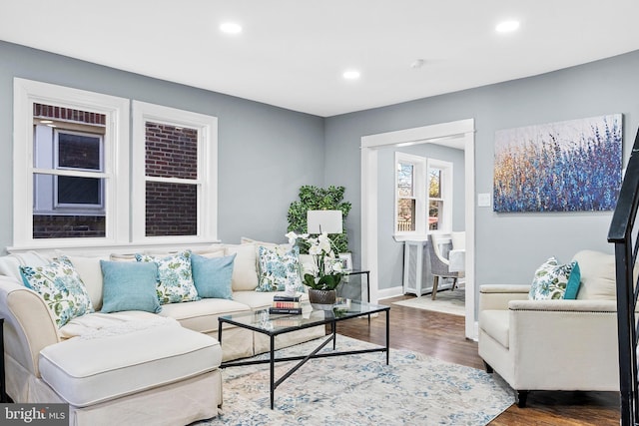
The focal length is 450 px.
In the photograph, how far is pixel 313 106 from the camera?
17.5 feet

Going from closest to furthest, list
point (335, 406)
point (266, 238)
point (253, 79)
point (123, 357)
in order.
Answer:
point (123, 357) < point (335, 406) < point (253, 79) < point (266, 238)

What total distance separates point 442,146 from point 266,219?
3.93 m

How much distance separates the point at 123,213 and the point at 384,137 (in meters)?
2.91

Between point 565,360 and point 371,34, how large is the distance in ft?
8.26

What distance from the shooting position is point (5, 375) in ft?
8.98

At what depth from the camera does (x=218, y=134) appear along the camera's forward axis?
475 cm

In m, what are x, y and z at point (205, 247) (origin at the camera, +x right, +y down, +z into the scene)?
(-1.10, 0.34, 4.36)

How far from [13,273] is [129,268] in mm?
730

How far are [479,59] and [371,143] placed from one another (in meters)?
1.84

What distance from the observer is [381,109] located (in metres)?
5.31

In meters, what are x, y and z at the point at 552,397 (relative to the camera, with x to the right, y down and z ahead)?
(1.54, 1.22, 2.99)

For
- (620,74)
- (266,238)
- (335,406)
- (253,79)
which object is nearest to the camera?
(335,406)

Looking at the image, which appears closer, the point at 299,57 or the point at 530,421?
the point at 530,421

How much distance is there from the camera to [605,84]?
3701 millimetres

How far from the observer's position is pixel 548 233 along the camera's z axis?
401cm

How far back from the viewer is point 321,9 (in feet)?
9.43

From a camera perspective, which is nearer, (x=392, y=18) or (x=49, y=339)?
(x=49, y=339)

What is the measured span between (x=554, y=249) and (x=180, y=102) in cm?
375

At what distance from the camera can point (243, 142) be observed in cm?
500

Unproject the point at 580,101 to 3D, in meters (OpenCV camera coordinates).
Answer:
(2.21, -0.95, 3.84)

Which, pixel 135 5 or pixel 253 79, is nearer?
pixel 135 5

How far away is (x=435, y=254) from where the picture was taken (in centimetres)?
651
